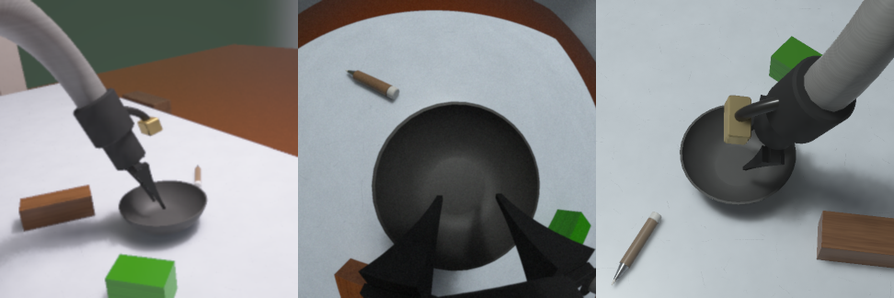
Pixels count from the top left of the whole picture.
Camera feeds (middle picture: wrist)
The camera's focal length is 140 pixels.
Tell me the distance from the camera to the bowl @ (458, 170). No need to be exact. 15 cm.
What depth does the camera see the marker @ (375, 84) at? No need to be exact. 15 cm.
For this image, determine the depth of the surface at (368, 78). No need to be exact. 15 cm.
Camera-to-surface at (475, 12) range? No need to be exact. 120 cm.
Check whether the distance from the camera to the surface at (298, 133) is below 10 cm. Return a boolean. False
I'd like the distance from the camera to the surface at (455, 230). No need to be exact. 13 cm.
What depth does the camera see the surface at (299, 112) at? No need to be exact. 14 cm.
